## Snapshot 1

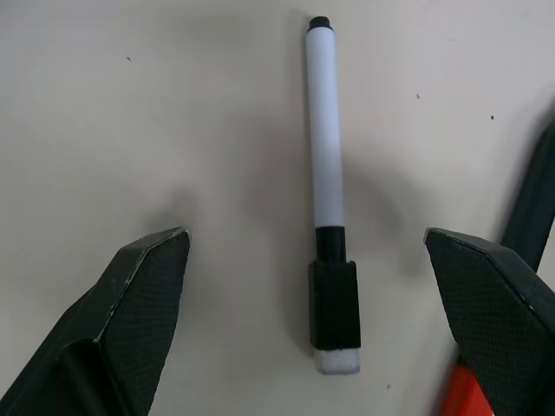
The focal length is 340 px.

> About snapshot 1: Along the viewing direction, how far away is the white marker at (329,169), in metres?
0.103 m
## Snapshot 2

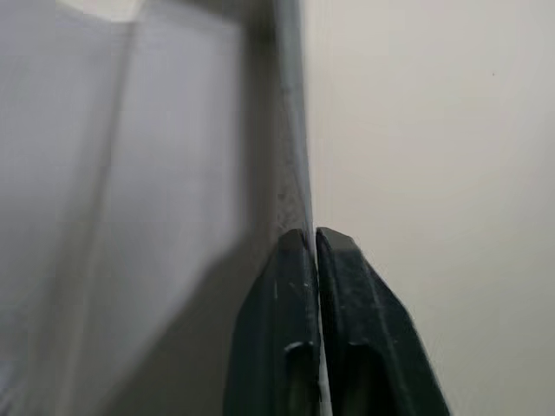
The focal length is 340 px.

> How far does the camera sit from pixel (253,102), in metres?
0.136 m
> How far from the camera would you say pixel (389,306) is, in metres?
0.064 m
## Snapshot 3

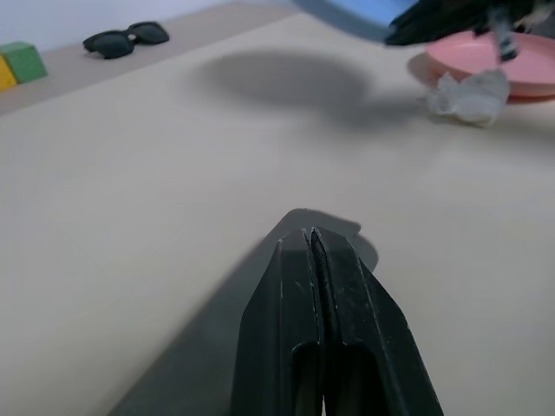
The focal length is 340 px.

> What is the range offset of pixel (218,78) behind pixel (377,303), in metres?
0.366 m
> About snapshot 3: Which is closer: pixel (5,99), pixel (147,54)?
pixel (5,99)
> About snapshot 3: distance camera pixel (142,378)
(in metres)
0.157 m
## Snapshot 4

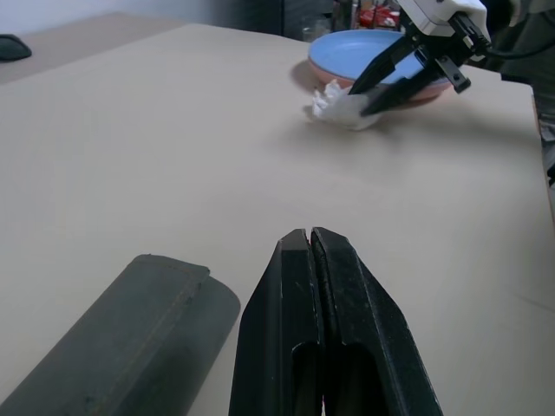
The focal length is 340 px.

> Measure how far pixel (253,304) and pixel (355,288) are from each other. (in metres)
0.021 m
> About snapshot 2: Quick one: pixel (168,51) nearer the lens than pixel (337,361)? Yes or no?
no
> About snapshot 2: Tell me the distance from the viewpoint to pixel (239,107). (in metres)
0.136 m
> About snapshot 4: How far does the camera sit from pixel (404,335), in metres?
0.061 m
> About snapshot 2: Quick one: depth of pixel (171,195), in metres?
0.119 m
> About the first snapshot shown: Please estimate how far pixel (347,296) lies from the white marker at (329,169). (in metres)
0.037 m
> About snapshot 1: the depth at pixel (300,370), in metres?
0.098 m
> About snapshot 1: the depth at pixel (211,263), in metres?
0.100 m
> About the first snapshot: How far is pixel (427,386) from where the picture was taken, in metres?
0.101 m
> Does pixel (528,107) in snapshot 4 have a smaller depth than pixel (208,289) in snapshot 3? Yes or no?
no
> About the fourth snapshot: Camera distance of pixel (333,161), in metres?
0.291 m
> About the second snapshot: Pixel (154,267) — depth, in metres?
0.104 m
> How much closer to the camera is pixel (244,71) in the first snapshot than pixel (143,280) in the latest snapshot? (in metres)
0.040 m
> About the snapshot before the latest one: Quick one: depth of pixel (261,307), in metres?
0.067 m
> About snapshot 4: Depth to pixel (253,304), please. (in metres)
0.069 m
